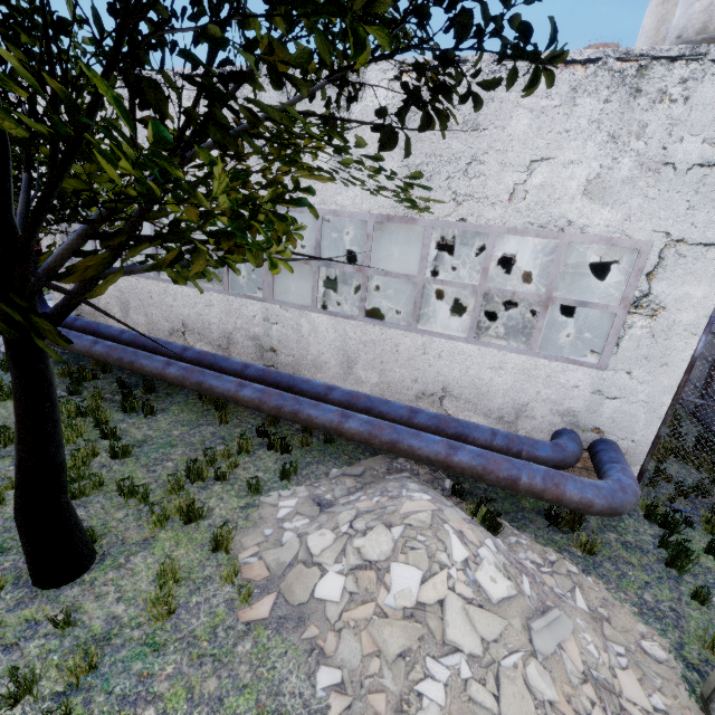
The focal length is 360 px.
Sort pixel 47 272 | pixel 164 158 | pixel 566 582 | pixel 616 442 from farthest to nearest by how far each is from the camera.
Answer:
pixel 616 442 > pixel 566 582 > pixel 47 272 > pixel 164 158

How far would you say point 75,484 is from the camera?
6539 millimetres

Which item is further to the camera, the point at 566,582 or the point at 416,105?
the point at 566,582

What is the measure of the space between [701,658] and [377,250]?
58.4 ft

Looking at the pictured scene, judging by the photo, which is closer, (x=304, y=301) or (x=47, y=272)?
(x=47, y=272)

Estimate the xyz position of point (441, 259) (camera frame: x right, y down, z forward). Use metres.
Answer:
(4.28, -4.96, 18.12)

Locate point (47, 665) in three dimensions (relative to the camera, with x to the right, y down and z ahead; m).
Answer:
(-3.48, 3.45, 4.01)

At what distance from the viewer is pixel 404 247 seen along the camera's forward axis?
17.6m

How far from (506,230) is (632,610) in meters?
6.62

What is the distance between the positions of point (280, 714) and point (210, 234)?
486 centimetres

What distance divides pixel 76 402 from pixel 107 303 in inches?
194

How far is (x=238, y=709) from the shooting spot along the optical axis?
3.82 metres

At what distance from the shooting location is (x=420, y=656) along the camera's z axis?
402 cm

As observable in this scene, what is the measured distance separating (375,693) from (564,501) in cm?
408

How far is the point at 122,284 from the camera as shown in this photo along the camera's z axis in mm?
11453

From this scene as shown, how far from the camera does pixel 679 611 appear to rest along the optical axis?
17.7 ft

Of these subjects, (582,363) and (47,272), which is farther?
(582,363)

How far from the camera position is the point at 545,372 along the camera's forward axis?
756 centimetres

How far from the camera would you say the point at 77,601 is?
467 cm

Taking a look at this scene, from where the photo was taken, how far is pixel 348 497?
6816 millimetres

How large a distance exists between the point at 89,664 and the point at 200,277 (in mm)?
4435

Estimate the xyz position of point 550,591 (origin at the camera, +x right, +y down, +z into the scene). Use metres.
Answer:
(2.84, 3.44, 5.26)

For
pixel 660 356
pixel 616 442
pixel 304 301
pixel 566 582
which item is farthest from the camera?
pixel 304 301
